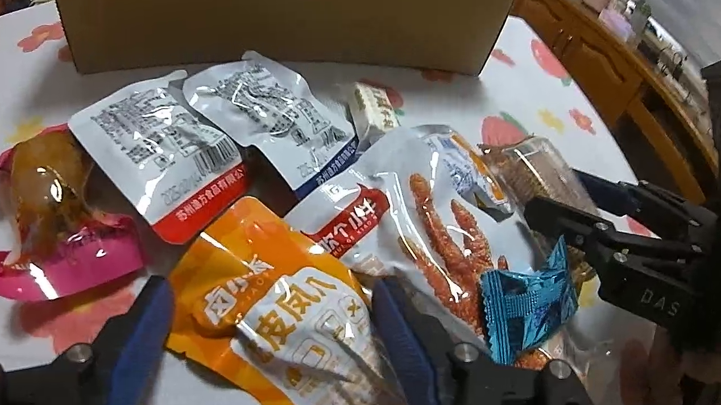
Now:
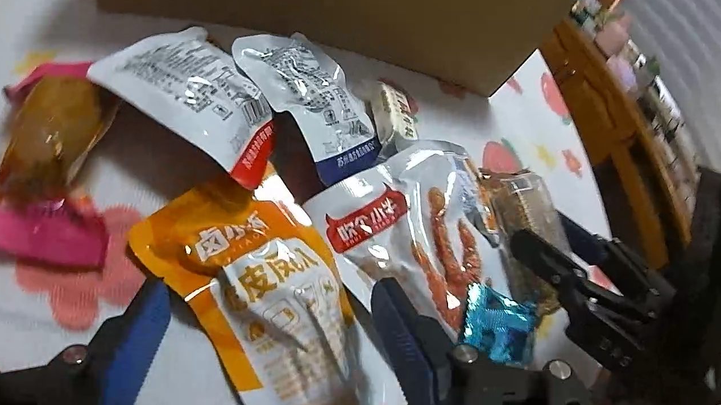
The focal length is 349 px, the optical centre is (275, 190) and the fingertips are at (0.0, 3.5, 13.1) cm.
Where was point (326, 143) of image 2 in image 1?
[301, 166]
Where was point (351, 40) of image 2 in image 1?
[322, 49]
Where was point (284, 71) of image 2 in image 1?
[241, 101]
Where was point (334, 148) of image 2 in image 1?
[310, 168]
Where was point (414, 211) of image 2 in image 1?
[396, 204]
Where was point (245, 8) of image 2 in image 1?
[215, 44]
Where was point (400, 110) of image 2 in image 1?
[377, 104]
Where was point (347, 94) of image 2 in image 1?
[316, 105]
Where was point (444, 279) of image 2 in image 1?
[445, 269]
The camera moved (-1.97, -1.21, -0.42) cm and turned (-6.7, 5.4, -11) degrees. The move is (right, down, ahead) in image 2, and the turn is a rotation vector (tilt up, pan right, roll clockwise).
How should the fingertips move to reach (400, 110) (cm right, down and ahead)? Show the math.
Same point in image 1: (377, 104)
Lens distortion: small
Corrected for the turn = (377, 104) rotated by (6.7, -5.4, 11) degrees = (363, 81)
Parallax in x = 363 - 400 = -37 px
Pixels from centre = 363 - 275 = 88 px
Depth = (focal length * move right - pixels from centre * move ahead) / parallax = (349 * (-1.97) - 88 * (-0.42)) / (-37) = (-687.53 - (-36.96)) / (-37) = -650.57 / (-37) = 17.6 cm
Right of the camera ≈ 6.7 cm
Down from the camera ≈ -4.3 cm
Offset = (right, down, depth) - fingertips = (6.7, -4.3, 17.6) - (0.0, 3.5, 13.1) = (6.7, -7.8, 4.5) cm
Between the fingers? no
